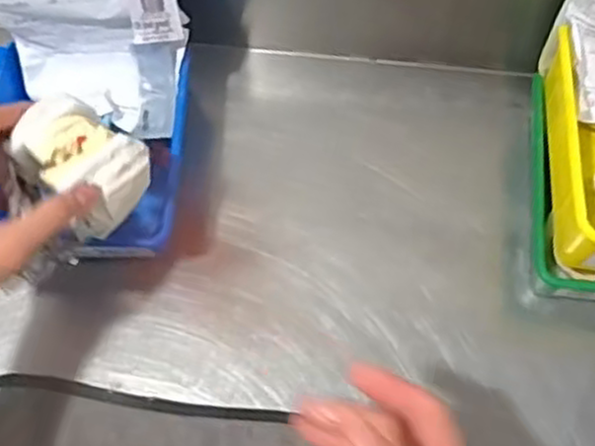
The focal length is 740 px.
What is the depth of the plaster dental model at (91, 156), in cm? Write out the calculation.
Edges: (25, 111), (132, 211)
Actual size ≈ 9.6 cm
Apparent size = √((132 - 25)² + (211 - 111)²) = 146 px
Depth = focal length · actual size / apparent size = 740 · 9.6 / 146 = 48.7 cm
